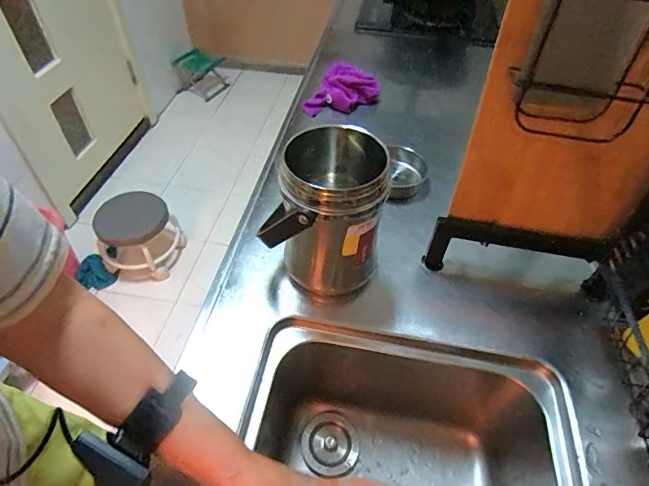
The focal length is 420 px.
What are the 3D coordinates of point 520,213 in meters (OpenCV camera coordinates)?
(0.293, -0.044, 0.630)

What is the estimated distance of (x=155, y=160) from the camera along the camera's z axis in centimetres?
234.2

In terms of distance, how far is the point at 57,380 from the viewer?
356 millimetres

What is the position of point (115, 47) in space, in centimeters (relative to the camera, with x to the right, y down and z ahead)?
(-106.4, -99.8, 215.0)

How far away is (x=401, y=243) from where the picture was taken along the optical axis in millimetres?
684

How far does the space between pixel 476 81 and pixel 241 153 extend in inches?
59.01

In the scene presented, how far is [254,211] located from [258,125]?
1995 mm

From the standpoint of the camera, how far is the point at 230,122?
8.630 feet

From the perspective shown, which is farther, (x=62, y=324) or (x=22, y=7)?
(x=22, y=7)

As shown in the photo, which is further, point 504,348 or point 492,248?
point 492,248

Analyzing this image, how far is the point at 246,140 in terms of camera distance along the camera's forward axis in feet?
8.204

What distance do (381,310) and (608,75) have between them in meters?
0.399

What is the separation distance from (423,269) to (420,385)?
19.9cm

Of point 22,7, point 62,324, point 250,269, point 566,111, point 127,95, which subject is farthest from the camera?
point 127,95

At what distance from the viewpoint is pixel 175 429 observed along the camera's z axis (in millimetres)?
364

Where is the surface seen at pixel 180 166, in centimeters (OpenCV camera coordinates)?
(-80.4, -42.5, 236.0)

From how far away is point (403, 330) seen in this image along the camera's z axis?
576mm

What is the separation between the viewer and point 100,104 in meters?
2.066

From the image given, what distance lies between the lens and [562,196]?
1.929 ft

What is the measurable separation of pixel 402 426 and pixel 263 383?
27.4cm

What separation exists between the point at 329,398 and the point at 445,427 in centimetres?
19.0

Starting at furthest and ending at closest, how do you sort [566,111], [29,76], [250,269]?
[29,76], [250,269], [566,111]

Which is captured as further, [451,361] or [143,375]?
[451,361]
